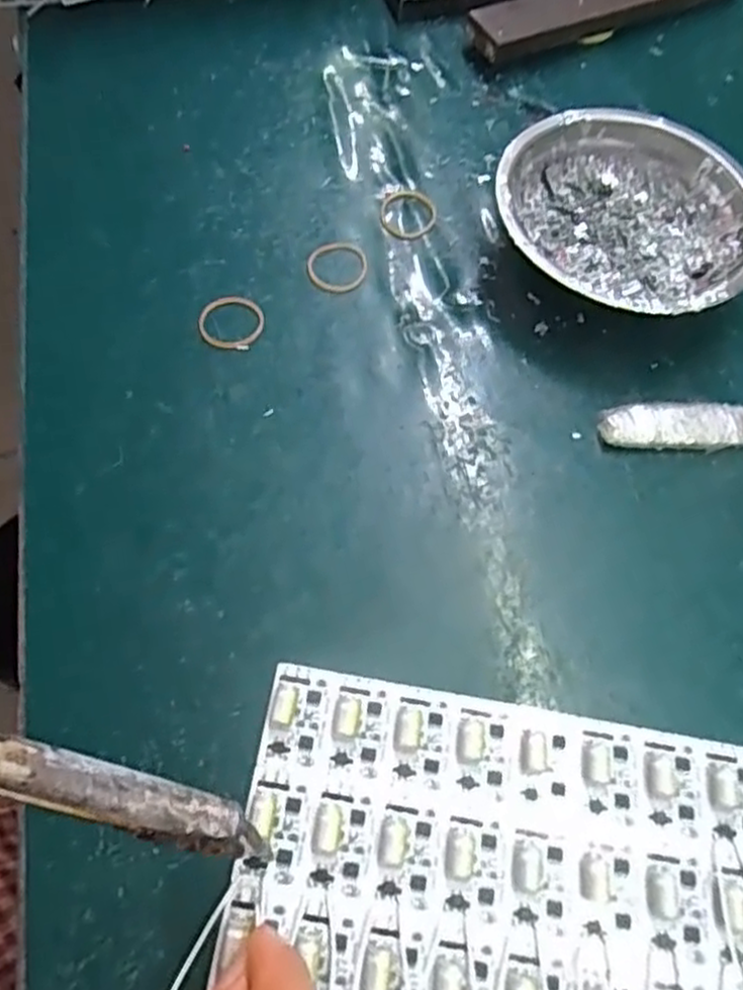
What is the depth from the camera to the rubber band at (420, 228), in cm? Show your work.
Edges: (379, 215), (436, 215)
Physical span parallel to the image plane ≈ 3.0 cm
Span in the image = 436 - 379 = 57 px
Focal length ≈ 760 px
Distance from the camera = focal length × physical span / span in the image = 760 × 3.0 / 57 = 40.0 cm
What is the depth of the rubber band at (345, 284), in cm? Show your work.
Edges: (305, 267), (367, 267)
Physical span parallel to the image plane ≈ 3.1 cm
Span in the image = 367 - 305 = 62 px
Distance from the camera = focal length × physical span / span in the image = 760 × 3.1 / 62 = 38.0 cm
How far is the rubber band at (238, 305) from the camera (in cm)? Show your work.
Edges: (197, 323), (265, 323)
Physical span parallel to the image plane ≈ 3.2 cm
Span in the image = 265 - 197 = 68 px
Distance from the camera = focal length × physical span / span in the image = 760 × 3.2 / 68 = 35.8 cm
